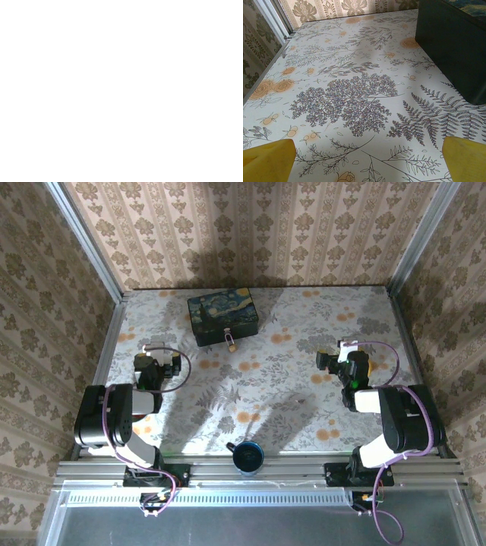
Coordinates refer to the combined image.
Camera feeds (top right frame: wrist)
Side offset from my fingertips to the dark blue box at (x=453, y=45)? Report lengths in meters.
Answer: 0.106 right
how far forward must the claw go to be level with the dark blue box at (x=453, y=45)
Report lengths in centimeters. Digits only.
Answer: 11.7
